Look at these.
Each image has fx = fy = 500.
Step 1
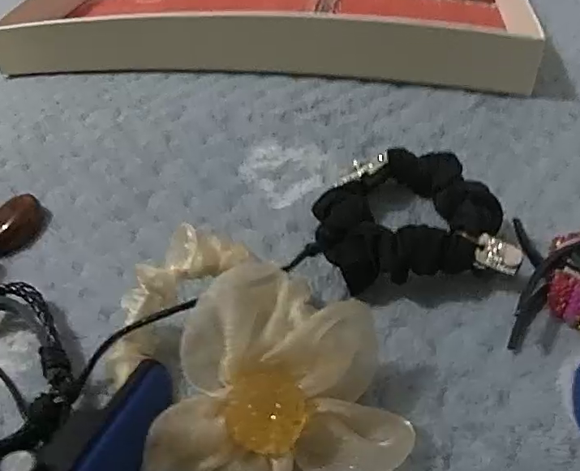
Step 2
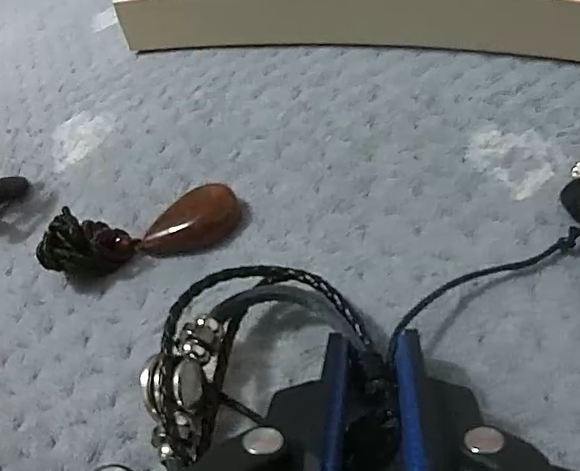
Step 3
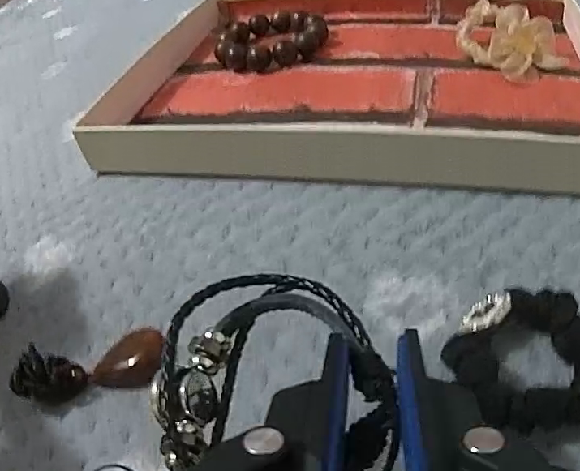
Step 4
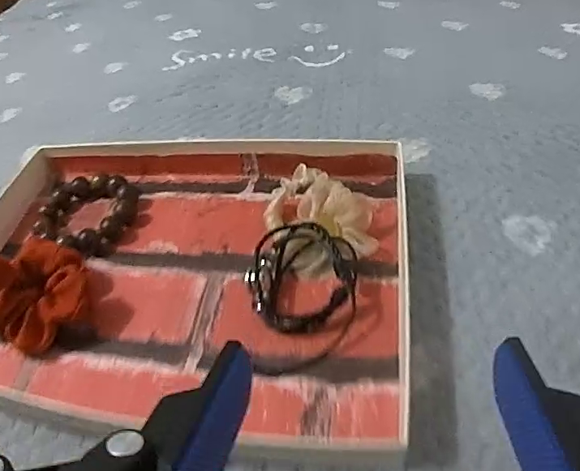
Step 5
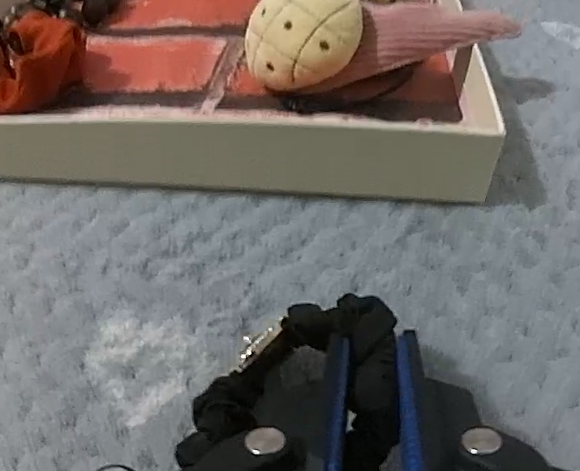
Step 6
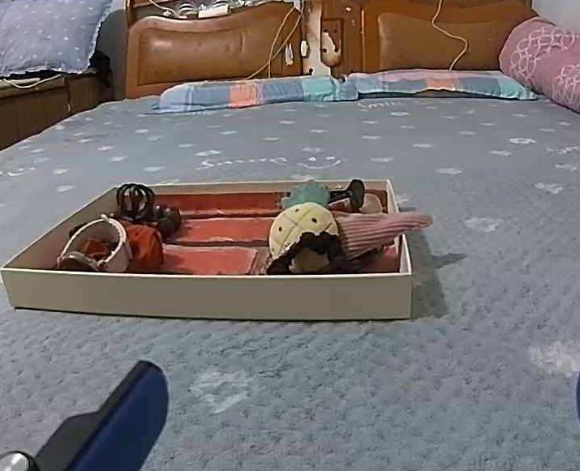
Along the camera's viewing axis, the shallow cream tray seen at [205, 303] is 14 inches out.
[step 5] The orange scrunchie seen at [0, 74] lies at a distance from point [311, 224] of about 7 inches.
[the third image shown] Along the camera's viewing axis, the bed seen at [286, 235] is 10 inches out.
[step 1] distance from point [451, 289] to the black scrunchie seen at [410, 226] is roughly 1 inch
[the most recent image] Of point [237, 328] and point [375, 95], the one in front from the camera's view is point [237, 328].
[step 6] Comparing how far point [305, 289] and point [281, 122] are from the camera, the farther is point [281, 122].
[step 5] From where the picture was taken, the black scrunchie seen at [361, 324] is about 5 inches away.
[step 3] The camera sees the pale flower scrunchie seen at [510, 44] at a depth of 12 inches.
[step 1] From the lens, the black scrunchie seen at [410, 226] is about 6 inches away.
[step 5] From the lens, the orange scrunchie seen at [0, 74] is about 9 inches away.
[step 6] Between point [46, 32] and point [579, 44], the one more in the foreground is point [579, 44].
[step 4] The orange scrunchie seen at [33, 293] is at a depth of 12 inches.
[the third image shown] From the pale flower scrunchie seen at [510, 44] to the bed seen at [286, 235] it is 8 inches.
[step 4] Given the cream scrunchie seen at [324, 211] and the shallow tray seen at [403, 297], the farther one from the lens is the cream scrunchie.
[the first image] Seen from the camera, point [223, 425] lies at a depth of 4 inches.
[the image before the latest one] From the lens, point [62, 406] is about 5 inches away.
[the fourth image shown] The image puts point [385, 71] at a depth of 21 inches.
